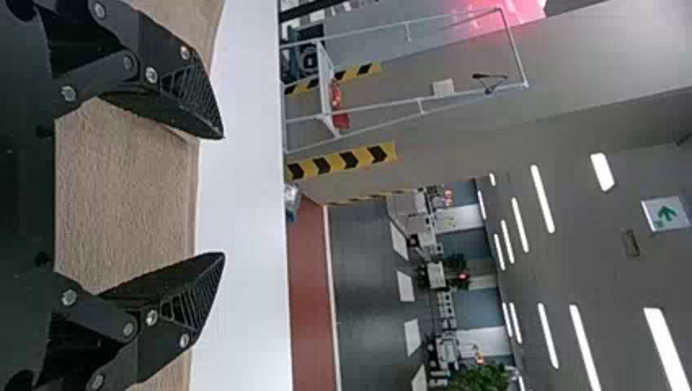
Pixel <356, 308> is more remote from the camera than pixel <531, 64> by 1.8 m.
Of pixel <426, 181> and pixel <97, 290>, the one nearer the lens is pixel <97, 290>.
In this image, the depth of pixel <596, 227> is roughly 4.1 m.
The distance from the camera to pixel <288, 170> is 2.4 m.
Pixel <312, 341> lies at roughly 2.7 m from the camera.
